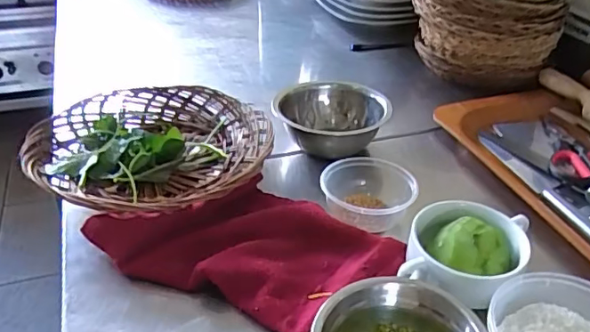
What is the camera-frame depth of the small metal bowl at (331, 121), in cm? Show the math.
Opposite edges: (271, 110), (392, 110)
Actual span parallel to the image plane ≈ 14.9 cm
Apparent span = 392 - 271 = 121 px
Focal length ≈ 540 px
Depth = focal length · actual span / apparent span = 540 · 14.9 / 121 = 66.5 cm
